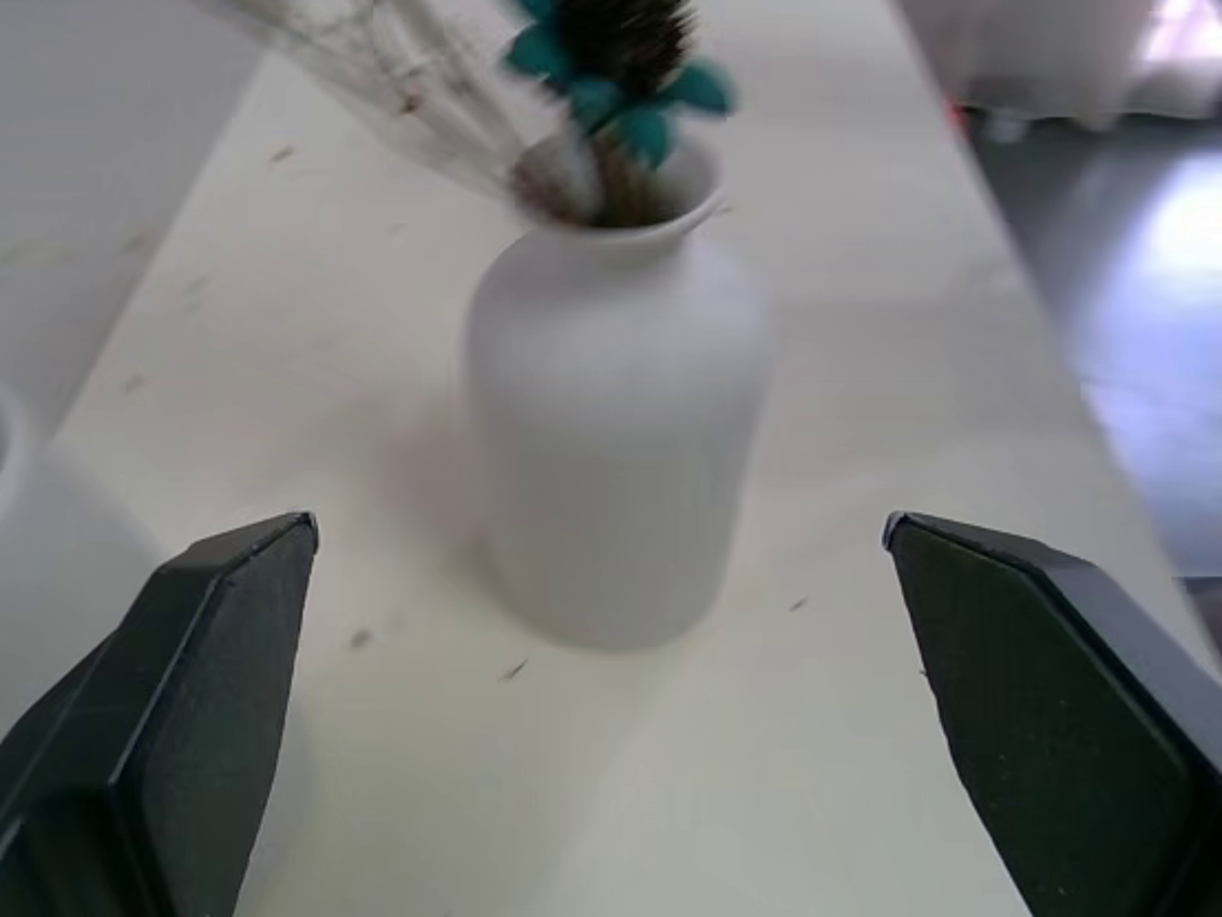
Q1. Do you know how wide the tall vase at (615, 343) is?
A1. Approximately 67 millimetres.

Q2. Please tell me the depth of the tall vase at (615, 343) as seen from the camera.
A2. Maybe 182 millimetres.

